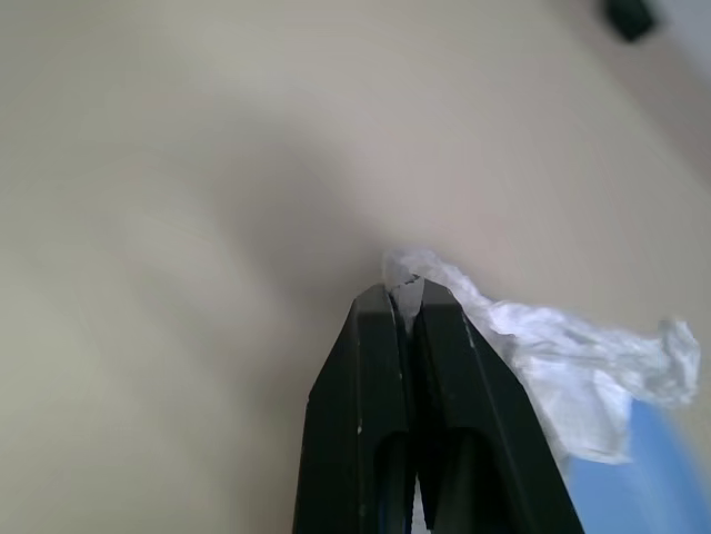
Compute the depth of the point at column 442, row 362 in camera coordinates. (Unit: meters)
Its depth is about 0.07 meters.
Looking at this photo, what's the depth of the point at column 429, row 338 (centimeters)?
7 centimeters from the camera.
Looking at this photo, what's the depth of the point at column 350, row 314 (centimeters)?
Depth: 8 centimeters.
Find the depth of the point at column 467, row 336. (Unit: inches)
Approximately 3 inches.
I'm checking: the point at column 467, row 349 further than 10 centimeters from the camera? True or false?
false
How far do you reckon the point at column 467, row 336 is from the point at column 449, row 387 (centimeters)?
The distance is about 1 centimeter.
